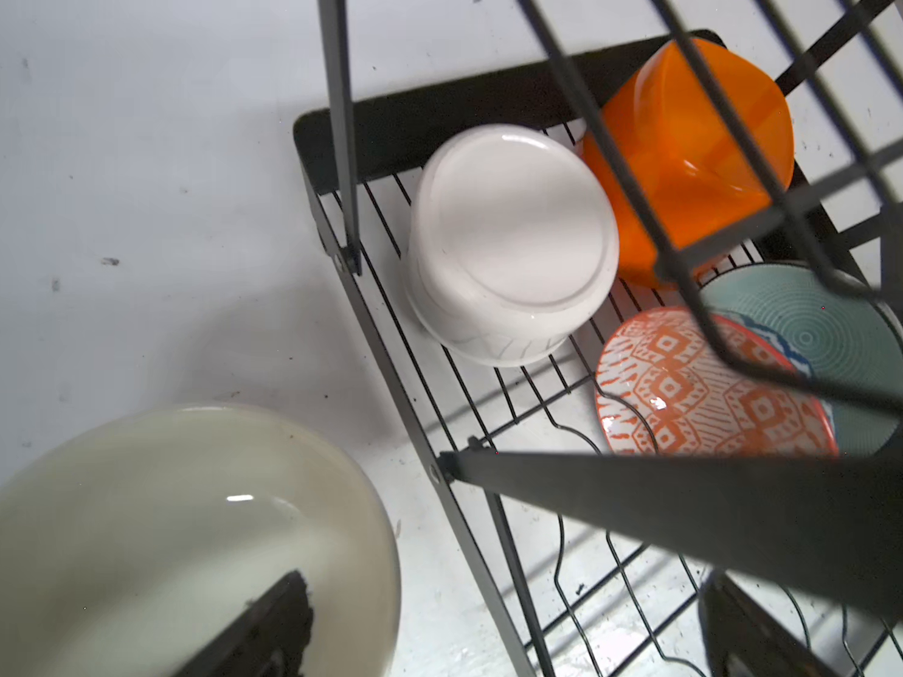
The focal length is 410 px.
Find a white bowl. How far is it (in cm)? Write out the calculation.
Position in the image: (509, 262)
Endpoints: (412, 230), (617, 264)
Size in the image = √((617 - 412)² + (264 - 230)²) = 208 px
Real size ≈ 9.7 cm
Distance from the camera = focal length × real size / size in the image = 410 × 9.7 / 208 = 19.1 cm
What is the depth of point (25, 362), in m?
0.188
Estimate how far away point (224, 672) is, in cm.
7.0
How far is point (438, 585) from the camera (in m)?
0.213
